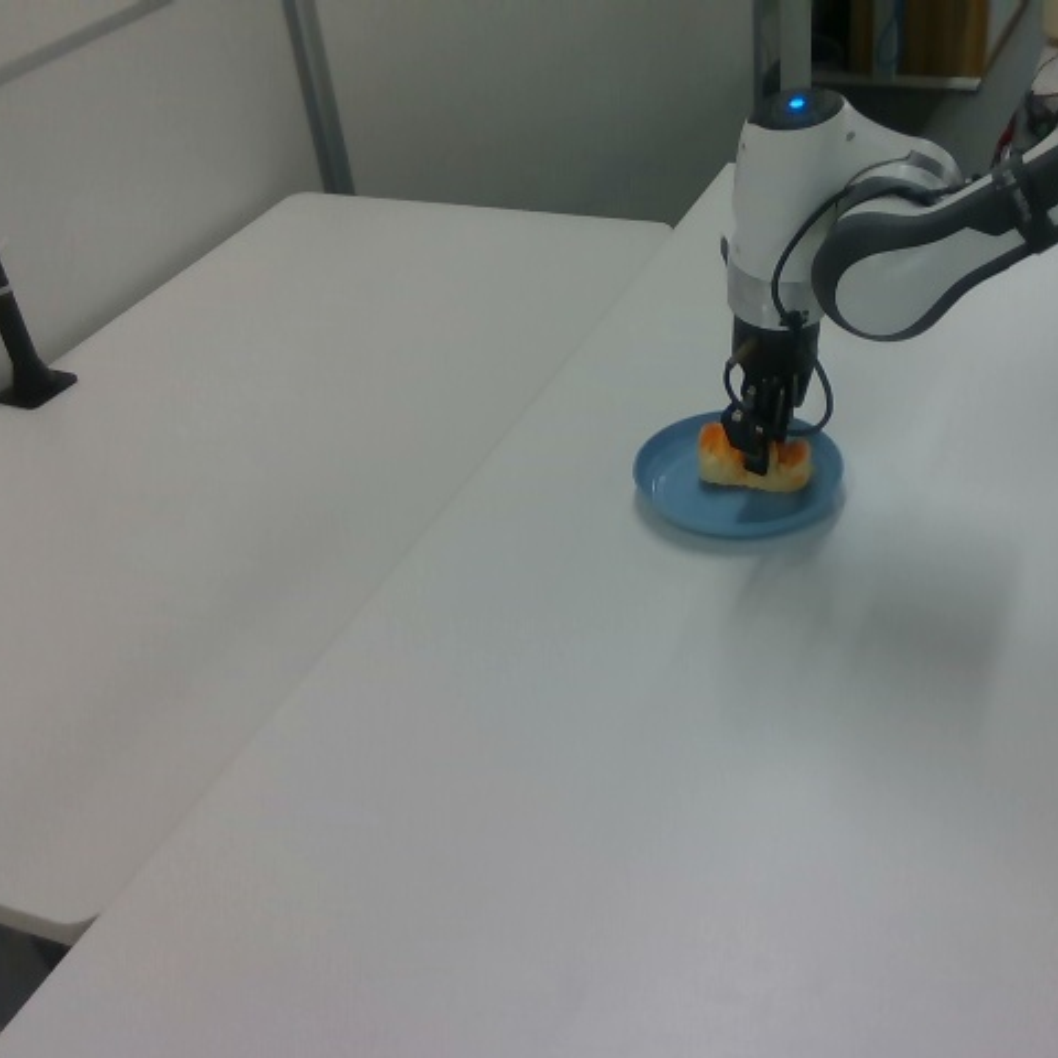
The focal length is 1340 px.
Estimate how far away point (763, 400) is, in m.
1.160
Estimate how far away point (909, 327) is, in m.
0.966
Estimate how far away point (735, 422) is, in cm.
115.2
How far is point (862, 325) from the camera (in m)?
0.968
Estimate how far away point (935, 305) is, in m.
0.953
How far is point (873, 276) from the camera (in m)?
0.940
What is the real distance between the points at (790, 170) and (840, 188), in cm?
4.9
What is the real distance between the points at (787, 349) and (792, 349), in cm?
0.4
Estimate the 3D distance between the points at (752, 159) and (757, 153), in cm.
0.7
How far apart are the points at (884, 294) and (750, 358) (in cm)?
20.8
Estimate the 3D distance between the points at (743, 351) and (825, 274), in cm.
18.0
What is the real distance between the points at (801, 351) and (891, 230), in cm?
20.8
